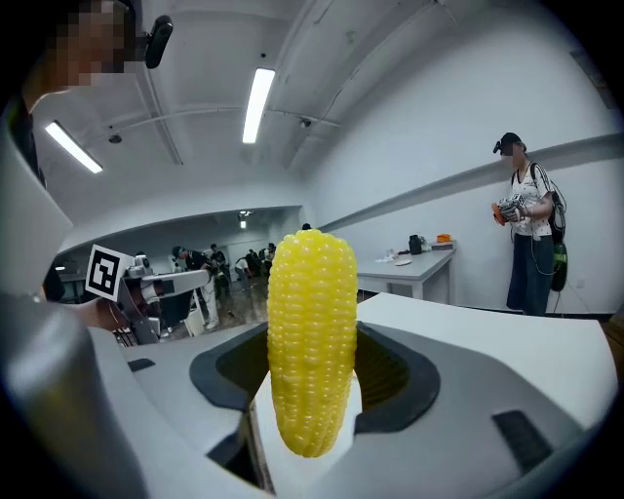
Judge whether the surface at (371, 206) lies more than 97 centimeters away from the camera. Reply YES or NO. YES
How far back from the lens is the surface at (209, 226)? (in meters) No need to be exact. 4.84
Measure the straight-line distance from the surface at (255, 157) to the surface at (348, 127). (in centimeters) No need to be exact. 207
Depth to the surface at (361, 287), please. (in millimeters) 2701
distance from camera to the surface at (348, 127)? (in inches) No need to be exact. 77
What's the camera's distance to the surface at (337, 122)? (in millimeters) 2060
